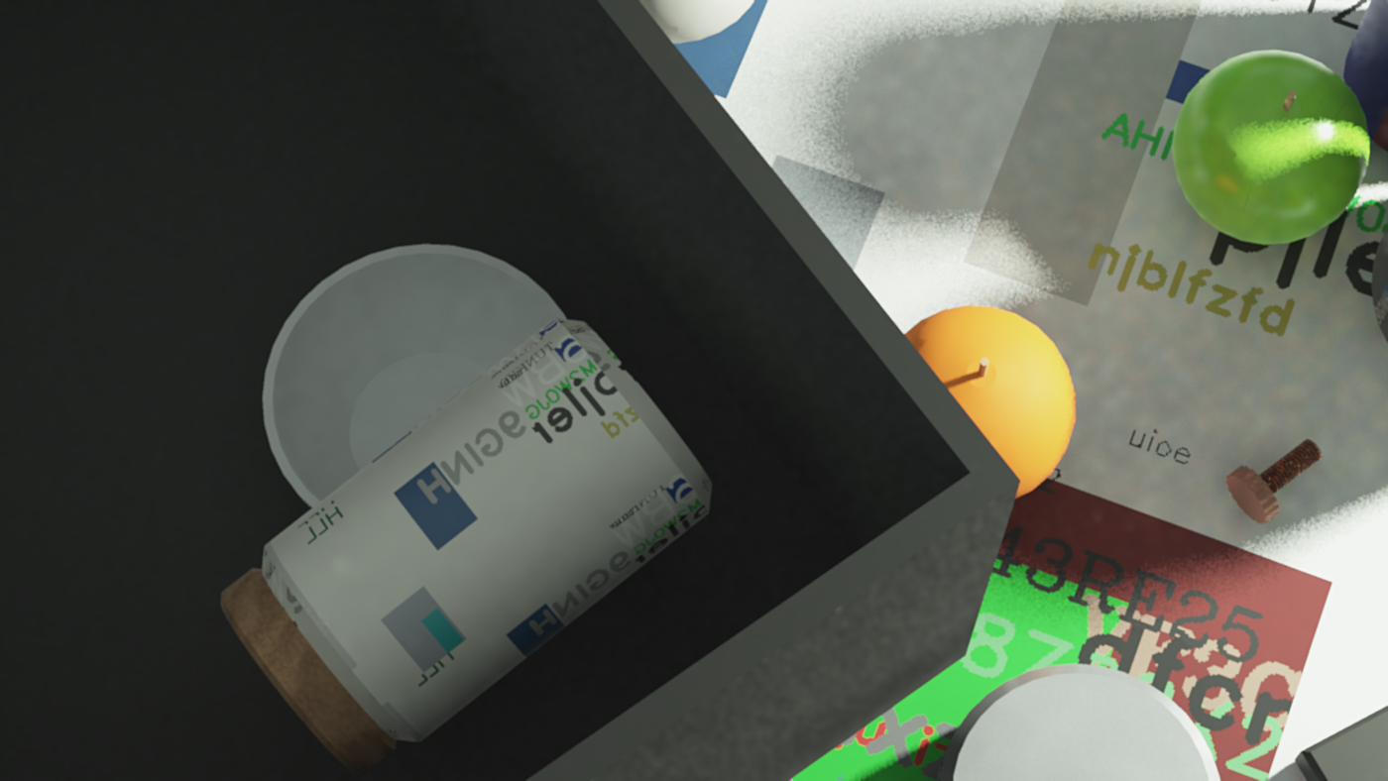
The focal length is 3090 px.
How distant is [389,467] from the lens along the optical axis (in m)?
0.88

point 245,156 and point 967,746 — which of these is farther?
point 245,156

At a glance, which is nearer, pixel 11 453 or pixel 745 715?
pixel 745 715

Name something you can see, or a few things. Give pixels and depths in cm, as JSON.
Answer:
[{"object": "jar", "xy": [467, 545], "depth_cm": 86.7}]

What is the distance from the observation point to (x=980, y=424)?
93.8 centimetres

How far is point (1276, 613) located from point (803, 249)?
236mm

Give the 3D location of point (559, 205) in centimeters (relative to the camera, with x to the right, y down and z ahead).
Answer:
(-4.4, -6.1, 102.0)

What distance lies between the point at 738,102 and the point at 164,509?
0.766 ft

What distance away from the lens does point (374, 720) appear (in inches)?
34.56

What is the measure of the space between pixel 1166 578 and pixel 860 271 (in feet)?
0.47

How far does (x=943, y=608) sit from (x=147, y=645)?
0.841ft

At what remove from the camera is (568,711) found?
960mm

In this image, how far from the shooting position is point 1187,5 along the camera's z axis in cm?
105.0

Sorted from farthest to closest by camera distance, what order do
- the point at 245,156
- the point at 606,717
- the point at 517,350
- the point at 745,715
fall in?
1. the point at 245,156
2. the point at 606,717
3. the point at 517,350
4. the point at 745,715

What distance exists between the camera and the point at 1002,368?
94.2 cm

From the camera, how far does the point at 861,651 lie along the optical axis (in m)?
0.86

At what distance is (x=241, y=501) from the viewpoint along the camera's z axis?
98.4 cm

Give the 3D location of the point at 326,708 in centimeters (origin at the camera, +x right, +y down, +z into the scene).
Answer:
(-10.3, 8.9, 86.8)
